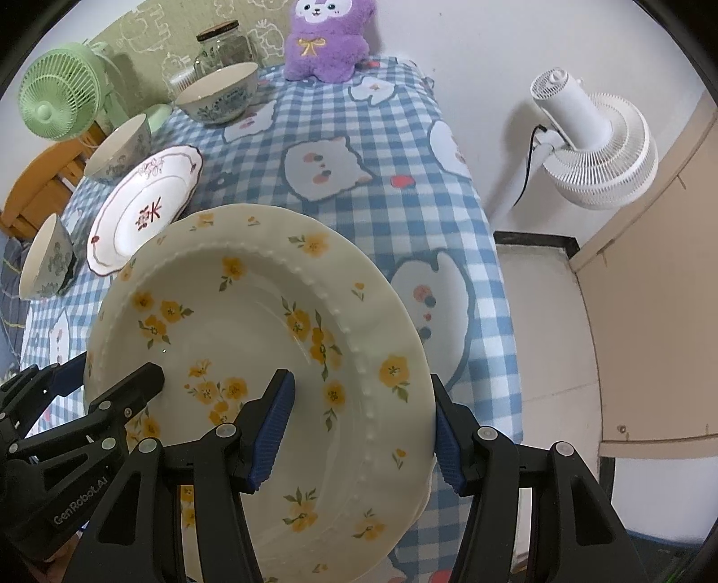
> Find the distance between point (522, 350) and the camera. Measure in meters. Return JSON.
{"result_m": 0.898}
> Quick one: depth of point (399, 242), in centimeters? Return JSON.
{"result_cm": 21.2}
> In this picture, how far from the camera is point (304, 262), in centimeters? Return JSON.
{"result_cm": 11.3}
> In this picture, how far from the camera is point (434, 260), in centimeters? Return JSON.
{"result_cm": 20.5}
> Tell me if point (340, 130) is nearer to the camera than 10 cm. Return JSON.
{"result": false}
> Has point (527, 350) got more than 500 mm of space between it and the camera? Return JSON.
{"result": true}
